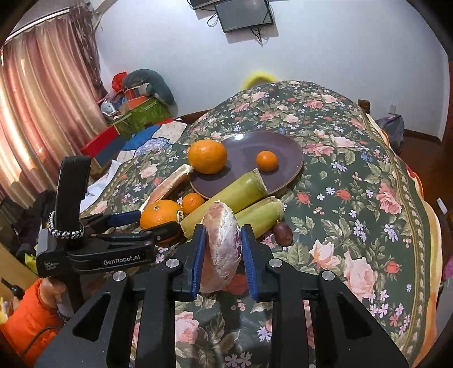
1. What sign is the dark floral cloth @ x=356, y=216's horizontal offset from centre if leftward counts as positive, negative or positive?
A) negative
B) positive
A) negative
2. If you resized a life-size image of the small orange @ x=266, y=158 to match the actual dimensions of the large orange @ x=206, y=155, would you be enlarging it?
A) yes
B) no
A) yes
